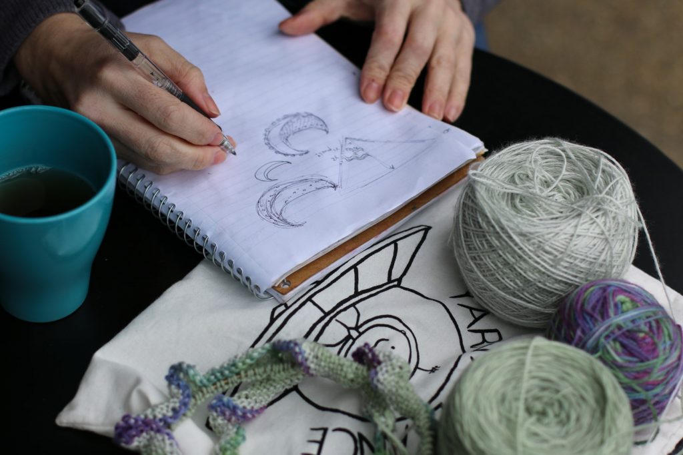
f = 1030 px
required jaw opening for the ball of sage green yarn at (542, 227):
11.0 cm
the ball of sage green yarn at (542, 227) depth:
56.9 cm
